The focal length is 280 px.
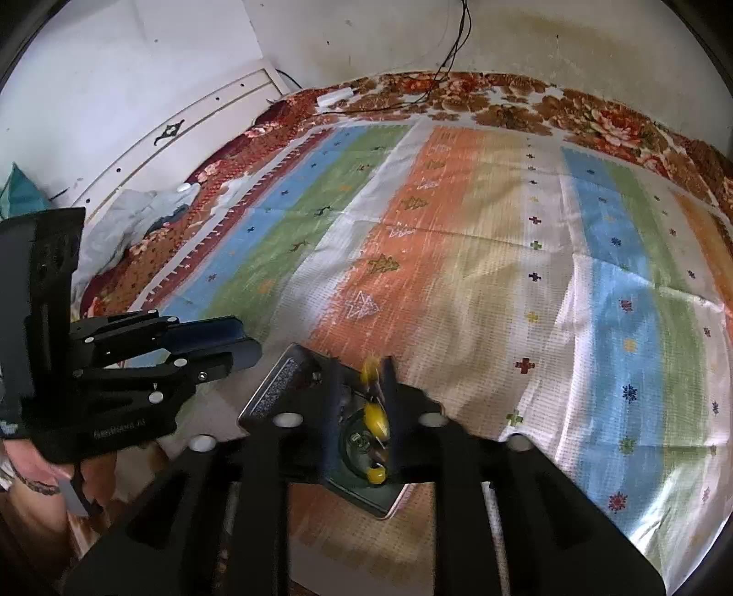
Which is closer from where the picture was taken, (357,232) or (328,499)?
(328,499)

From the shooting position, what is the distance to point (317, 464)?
0.065 meters

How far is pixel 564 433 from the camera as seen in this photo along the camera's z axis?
188 millimetres

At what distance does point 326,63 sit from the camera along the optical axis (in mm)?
875

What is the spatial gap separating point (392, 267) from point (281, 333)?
0.523 feet

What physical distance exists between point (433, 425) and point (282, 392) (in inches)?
7.51

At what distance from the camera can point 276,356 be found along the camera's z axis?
1.007 ft

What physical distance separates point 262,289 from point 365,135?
504 mm

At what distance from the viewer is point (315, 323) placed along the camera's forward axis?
1.061 ft

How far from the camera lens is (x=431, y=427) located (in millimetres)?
74

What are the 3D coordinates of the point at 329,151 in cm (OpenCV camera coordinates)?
(-8.8, -36.7, 62.0)

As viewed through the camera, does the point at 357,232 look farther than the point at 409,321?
Yes

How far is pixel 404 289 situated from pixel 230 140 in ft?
3.275

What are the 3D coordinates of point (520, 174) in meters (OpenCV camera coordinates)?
(0.285, -0.232, 0.423)

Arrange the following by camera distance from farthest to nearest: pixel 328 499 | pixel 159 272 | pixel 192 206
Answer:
pixel 192 206 > pixel 159 272 > pixel 328 499

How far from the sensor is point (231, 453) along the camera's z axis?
2.60 inches

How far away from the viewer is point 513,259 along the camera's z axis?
319 mm

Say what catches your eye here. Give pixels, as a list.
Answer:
- black-and-yellow bead bracelet [376, 420]
